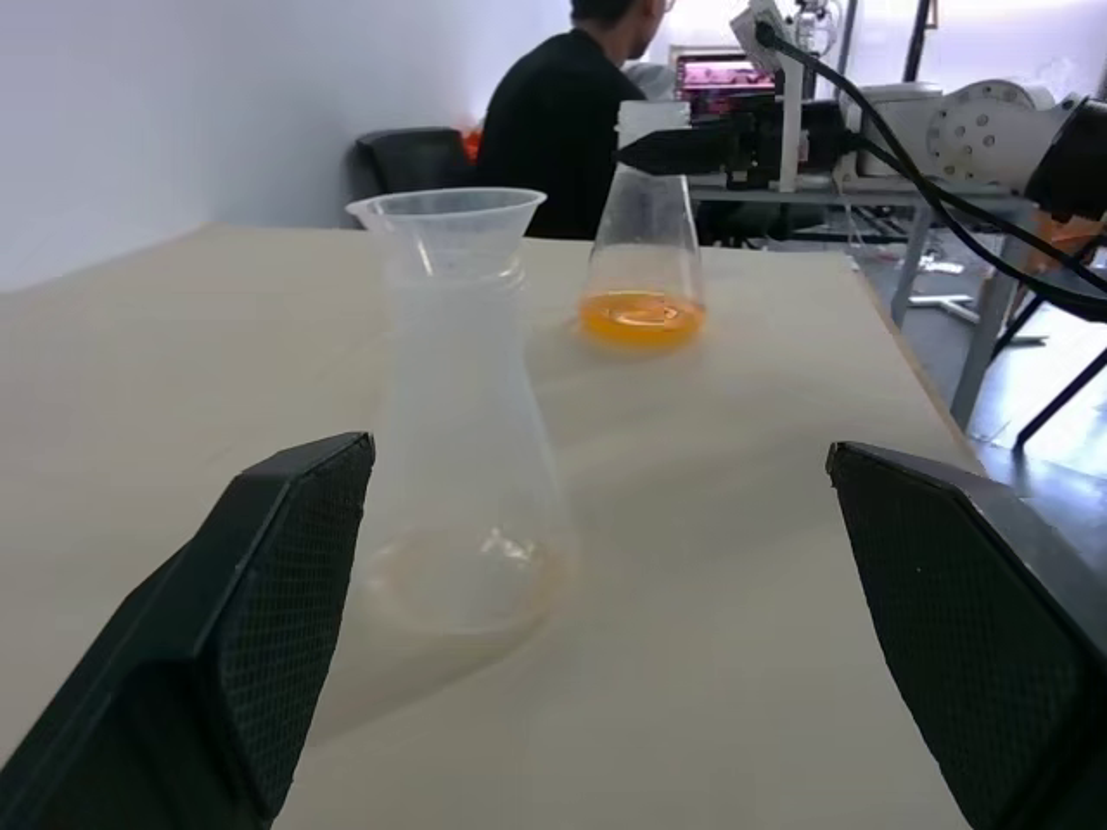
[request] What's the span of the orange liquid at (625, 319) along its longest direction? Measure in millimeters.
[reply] Based on the photo, the length of the orange liquid at (625, 319) is estimated at 84 millimeters.
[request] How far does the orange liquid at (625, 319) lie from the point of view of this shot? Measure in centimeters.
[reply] The orange liquid at (625, 319) is at a depth of 47 centimeters.
